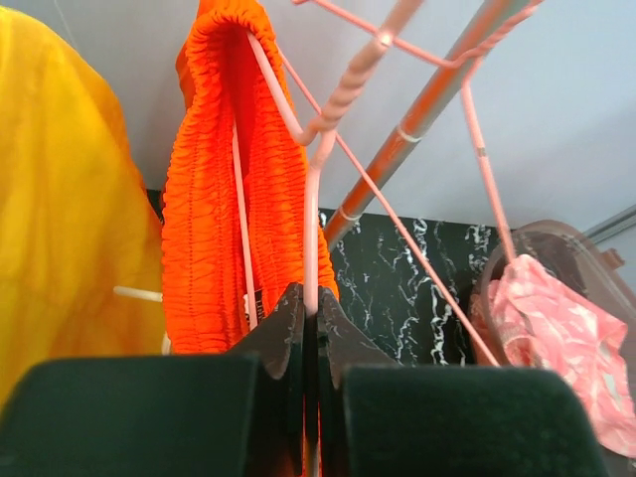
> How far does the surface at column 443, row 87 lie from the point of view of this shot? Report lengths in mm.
Around 244 mm.
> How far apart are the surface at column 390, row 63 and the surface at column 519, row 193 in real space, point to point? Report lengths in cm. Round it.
That's roughly 41 cm.
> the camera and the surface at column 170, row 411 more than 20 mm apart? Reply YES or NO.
YES
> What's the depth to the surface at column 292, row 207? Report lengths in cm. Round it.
Roughly 20 cm.
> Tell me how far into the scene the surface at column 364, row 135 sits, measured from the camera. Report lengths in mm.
Approximately 544 mm.
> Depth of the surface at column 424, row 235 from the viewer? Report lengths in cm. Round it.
Estimated at 75 cm.
